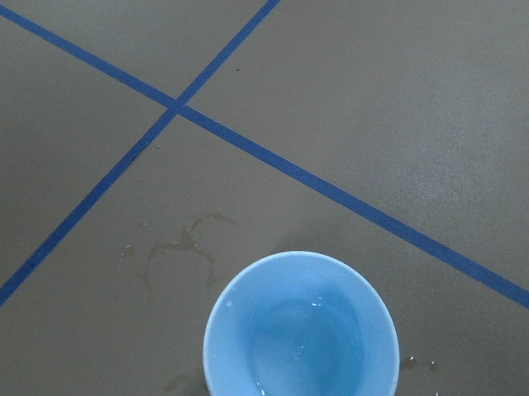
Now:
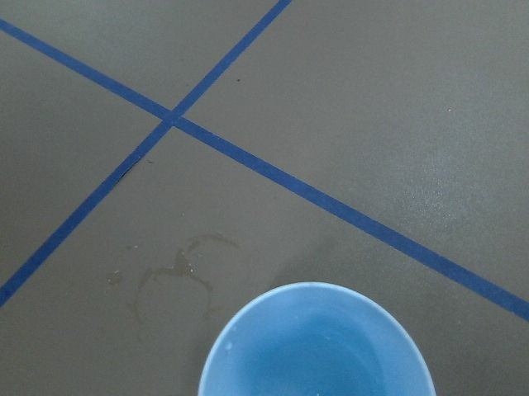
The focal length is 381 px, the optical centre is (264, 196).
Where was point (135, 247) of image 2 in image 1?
[145, 224]
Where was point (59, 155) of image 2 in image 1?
[74, 141]
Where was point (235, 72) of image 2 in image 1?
[235, 62]
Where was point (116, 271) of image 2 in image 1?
[128, 246]
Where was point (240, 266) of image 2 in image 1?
[239, 241]
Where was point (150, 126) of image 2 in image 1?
[156, 114]
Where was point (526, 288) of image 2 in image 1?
[494, 260]
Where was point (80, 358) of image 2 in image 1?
[99, 321]
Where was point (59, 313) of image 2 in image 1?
[78, 282]
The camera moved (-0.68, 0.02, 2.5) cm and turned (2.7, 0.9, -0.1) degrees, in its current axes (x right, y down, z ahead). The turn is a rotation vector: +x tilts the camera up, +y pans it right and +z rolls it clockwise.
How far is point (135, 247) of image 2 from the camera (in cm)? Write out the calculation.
Same point in image 1: (145, 224)
Lens distortion: small
Corrected for the turn = (145, 224) rotated by (-2.7, -0.9, 0.1) degrees = (138, 242)
Parallax in y = 242 - 247 = -5 px, too small to triangulate
Depth: about 24.0 cm
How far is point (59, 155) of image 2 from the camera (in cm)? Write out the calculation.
Same point in image 1: (74, 141)
Lens distortion: small
Corrected for the turn = (74, 141) rotated by (-2.7, -0.9, 0.1) degrees = (68, 159)
Parallax in x = 68 - 59 = 9 px, too small to triangulate
Depth: about 27.6 cm
